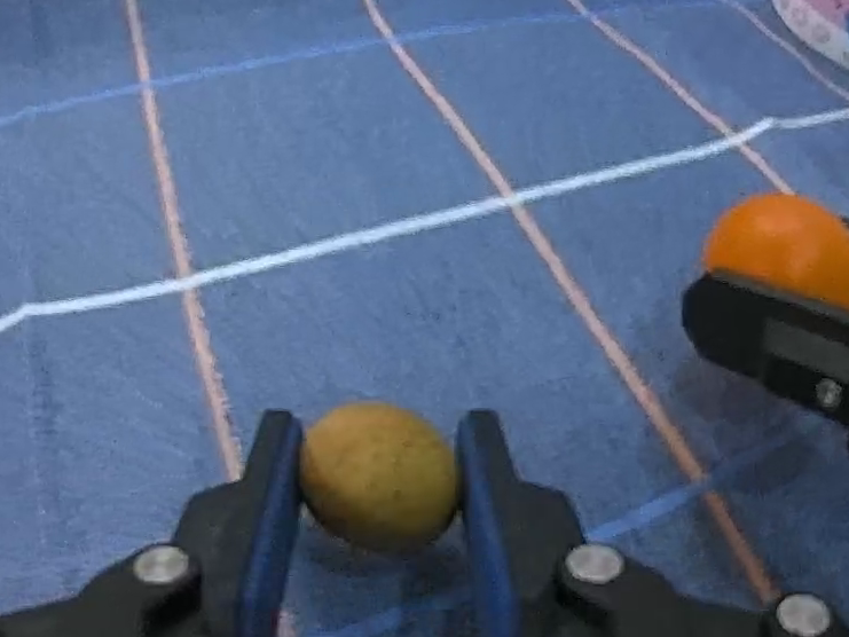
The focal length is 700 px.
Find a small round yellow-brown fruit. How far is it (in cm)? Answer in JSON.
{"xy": [376, 473], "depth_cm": 10.4}
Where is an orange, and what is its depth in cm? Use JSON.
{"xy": [784, 241], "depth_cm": 12.0}
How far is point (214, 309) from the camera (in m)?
0.164
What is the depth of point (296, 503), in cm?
10.5
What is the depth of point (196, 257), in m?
0.175
